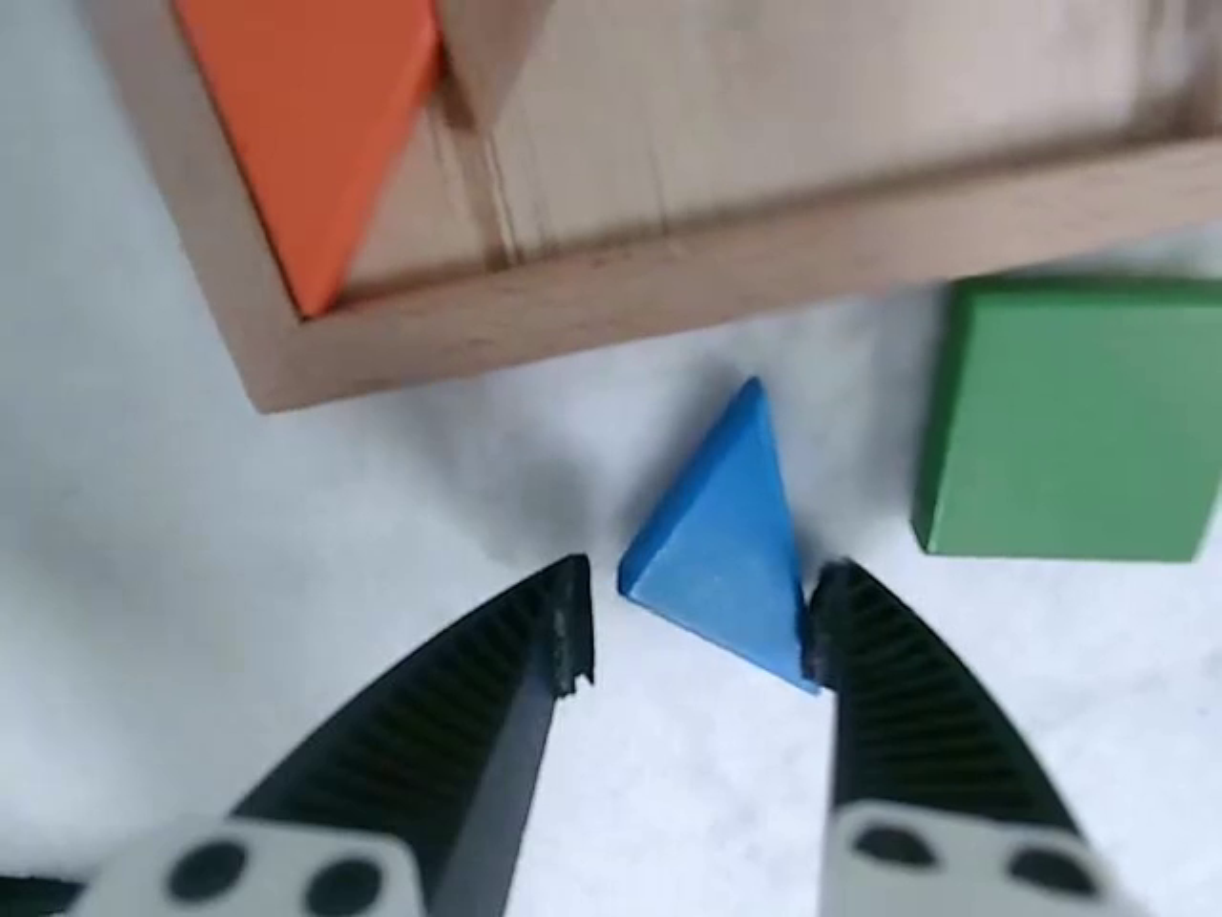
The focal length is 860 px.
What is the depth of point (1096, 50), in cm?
10.0
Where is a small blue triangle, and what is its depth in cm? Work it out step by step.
Pixel: (716, 545)
Edges: (619, 566), (793, 533)
Span in pixels = sqrt((793 - 619)^2 + (566 - 533)^2) = 177 px
Real span: about 2.4 cm
Depth = focal length * real span / span in pixels = 860 * 2.4 / 177 = 11.7 cm
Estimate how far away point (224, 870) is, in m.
0.072
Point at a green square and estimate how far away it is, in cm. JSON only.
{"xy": [1070, 419], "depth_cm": 10.8}
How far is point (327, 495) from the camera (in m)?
0.123
